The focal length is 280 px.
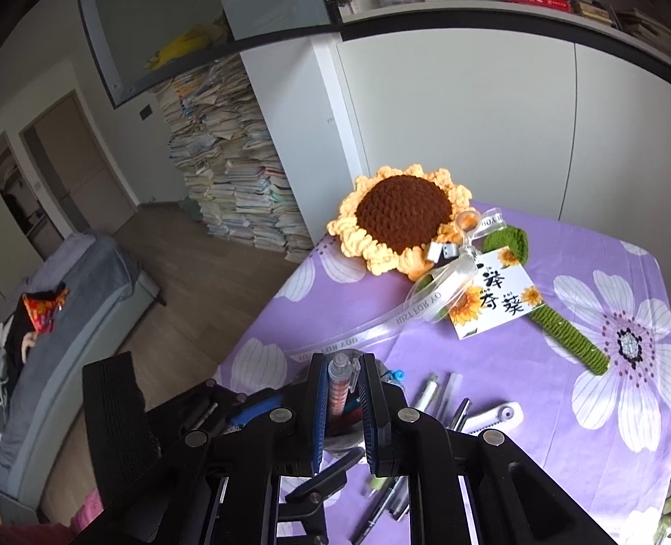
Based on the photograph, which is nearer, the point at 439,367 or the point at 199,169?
the point at 439,367

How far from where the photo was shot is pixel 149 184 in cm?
243.2

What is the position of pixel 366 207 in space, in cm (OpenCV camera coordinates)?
(4.2, -8.8, 37.0)

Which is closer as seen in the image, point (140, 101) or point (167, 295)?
point (167, 295)

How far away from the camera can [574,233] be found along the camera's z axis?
31.9cm

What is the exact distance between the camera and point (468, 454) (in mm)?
62

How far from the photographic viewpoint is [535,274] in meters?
0.297

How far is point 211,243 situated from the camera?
1.610 meters

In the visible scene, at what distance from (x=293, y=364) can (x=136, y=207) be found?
3811 mm

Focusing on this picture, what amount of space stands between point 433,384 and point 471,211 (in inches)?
8.63

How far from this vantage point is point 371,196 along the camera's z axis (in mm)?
371

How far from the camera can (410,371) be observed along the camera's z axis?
0.865ft

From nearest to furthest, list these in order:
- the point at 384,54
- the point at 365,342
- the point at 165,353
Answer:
the point at 365,342
the point at 384,54
the point at 165,353

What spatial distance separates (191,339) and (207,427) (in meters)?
1.113

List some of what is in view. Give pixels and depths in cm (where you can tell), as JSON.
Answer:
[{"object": "pink patterned pen", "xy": [338, 394]}, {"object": "card", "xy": [495, 297], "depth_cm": 26.3}]

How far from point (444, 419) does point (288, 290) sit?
0.866 feet

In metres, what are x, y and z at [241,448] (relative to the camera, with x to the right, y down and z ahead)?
(-0.026, 0.047, 0.062)

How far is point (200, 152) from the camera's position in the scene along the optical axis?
1.100 meters
